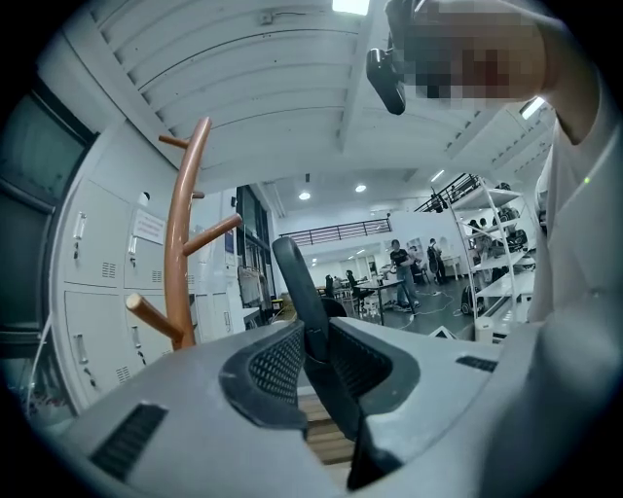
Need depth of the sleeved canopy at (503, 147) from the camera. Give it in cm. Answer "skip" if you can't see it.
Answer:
skip
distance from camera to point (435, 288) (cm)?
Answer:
360
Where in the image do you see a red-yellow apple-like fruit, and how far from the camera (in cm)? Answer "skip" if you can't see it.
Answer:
skip
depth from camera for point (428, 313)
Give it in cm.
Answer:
217
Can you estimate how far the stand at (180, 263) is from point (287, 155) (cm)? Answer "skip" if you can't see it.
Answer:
186
